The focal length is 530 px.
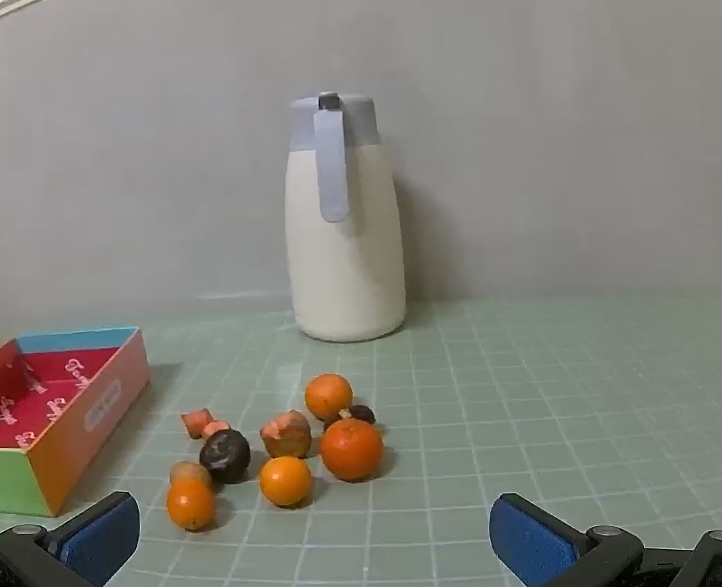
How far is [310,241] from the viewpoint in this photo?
55.8 centimetres

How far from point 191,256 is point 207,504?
48.6cm

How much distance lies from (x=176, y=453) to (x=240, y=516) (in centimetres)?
10.2

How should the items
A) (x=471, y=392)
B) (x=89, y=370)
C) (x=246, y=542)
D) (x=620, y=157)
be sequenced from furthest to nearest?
(x=620, y=157)
(x=89, y=370)
(x=471, y=392)
(x=246, y=542)

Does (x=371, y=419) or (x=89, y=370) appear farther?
(x=89, y=370)

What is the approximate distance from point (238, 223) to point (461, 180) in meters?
0.300

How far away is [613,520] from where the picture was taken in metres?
0.282

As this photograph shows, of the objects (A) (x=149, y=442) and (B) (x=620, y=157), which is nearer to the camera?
(A) (x=149, y=442)

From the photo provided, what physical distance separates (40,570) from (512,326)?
58.4cm

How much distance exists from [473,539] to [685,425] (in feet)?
0.740

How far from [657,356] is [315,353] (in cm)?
36.8

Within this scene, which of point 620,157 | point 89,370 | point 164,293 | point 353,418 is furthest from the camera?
point 164,293

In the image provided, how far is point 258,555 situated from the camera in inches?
10.94

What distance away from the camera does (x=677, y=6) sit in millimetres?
585

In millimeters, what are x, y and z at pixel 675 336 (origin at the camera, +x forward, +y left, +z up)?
(543, -366, -37)

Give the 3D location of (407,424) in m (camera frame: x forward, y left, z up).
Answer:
(0.416, -0.038, -0.103)

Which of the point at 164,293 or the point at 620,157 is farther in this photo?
the point at 164,293

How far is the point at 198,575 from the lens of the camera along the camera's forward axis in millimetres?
260

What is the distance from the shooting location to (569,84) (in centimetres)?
63.4

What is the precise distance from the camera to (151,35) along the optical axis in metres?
0.645

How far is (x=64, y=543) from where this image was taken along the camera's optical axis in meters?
0.082

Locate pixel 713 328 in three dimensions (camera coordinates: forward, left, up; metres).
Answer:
(0.558, -0.437, -0.027)

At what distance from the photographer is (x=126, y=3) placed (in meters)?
0.632
